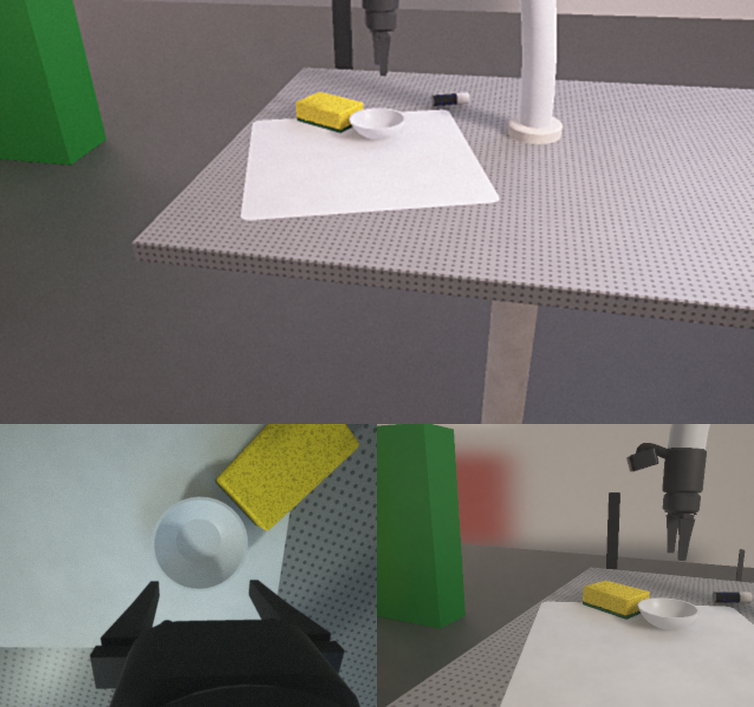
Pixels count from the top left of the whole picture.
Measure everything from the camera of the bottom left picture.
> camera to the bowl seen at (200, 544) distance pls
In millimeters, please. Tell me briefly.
The depth is 245 millimetres.
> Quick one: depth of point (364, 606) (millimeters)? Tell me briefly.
It's 274 millimetres away.
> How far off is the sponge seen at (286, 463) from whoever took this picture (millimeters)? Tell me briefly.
The camera is 189 millimetres from the sponge seen at (286, 463).
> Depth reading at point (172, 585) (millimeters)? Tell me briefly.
Around 265 millimetres.
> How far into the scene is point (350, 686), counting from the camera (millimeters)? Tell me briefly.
Its depth is about 314 millimetres.
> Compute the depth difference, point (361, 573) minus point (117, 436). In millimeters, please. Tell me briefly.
About 44 millimetres further away.
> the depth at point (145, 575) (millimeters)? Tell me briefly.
Point (145, 575) sits about 261 millimetres away.
